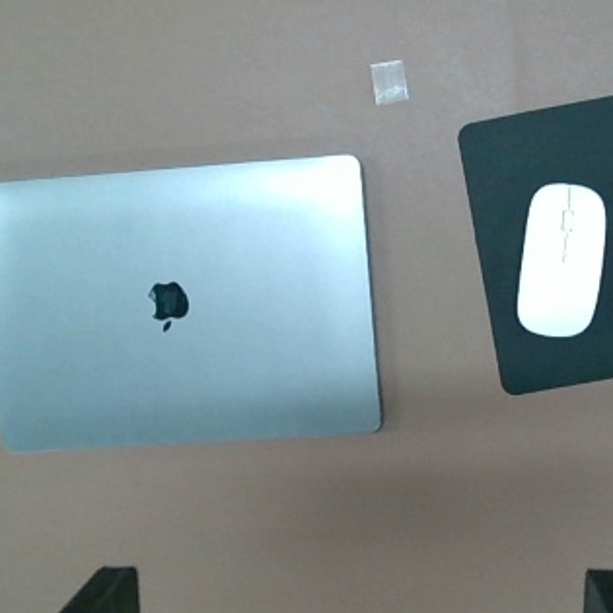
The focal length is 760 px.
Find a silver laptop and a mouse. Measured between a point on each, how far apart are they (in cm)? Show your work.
Silver laptop: at (185, 304), depth: about 57.2 cm
Mouse: at (567, 220), depth: about 56.1 cm
Offset across the image: about 29.4 cm
Depth offset = 57.2 - 56.1 = 1.1 cm
Distance = sqrt(offset across the image^2 + depth offset^2) = sqrt(29.4^2 + 1.1^2) = 29.4 cm
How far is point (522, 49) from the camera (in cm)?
54.9
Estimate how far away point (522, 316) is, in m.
0.572
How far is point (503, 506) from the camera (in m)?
0.591
